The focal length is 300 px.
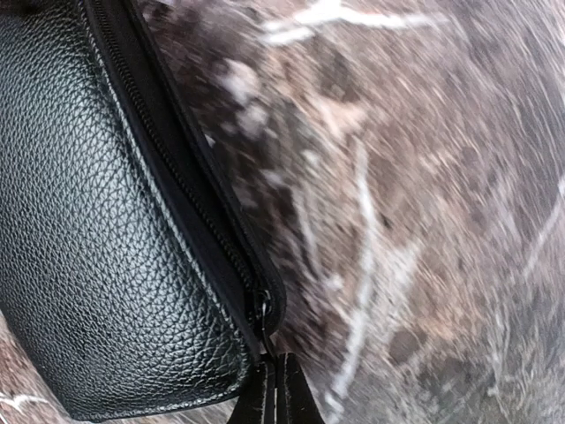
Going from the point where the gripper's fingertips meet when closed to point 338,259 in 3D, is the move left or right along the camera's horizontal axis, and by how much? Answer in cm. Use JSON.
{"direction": "right", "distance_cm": 2.1}

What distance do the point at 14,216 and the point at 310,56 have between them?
0.357 feet

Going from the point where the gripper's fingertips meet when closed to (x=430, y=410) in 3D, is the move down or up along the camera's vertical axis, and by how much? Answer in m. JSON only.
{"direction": "down", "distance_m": 0.034}

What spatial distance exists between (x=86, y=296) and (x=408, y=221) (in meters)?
0.10

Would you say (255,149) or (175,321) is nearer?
(175,321)

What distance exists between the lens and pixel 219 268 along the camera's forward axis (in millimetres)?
71

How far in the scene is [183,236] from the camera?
65 millimetres

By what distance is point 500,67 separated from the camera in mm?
86

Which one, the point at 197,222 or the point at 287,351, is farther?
the point at 287,351

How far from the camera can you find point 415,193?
3.66 inches

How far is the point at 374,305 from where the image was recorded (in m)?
0.10

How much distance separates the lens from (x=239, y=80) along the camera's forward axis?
0.09 metres

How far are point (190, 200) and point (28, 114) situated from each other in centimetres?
5.7

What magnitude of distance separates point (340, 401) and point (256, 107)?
0.372 ft

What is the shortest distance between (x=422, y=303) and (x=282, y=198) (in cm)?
6.2

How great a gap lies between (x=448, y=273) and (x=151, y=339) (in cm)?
9.8

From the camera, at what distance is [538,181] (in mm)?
89

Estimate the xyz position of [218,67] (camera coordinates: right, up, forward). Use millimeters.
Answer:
(-19, 49, 94)

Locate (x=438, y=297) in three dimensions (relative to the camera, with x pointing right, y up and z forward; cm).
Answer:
(5.9, -3.0, 9.6)

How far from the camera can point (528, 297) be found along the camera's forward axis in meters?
0.09

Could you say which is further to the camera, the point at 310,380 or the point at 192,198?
the point at 310,380

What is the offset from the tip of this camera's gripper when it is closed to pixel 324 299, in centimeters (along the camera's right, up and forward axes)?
(1.6, 2.3, 0.5)

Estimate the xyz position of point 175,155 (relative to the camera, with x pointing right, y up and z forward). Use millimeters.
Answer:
(-26, 15, 74)

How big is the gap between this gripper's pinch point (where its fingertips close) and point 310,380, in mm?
19

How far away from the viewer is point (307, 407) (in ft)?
0.20
